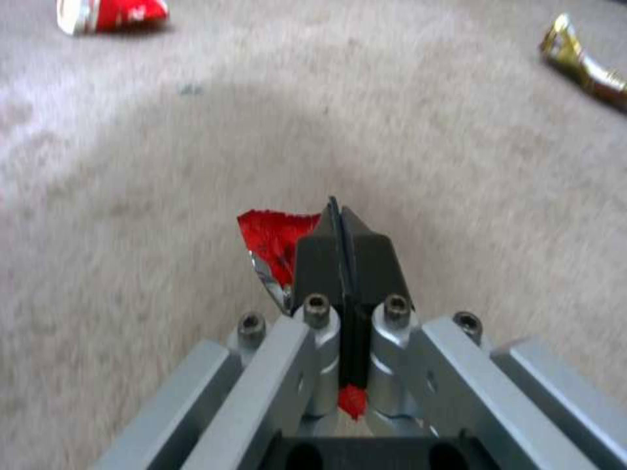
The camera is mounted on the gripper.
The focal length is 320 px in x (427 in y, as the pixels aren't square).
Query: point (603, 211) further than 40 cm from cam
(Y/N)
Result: N
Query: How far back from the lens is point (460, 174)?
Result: Around 0.297 m
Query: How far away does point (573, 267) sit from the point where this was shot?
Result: Around 0.239 m
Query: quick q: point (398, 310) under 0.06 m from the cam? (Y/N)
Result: N
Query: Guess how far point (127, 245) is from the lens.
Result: Around 0.222 m
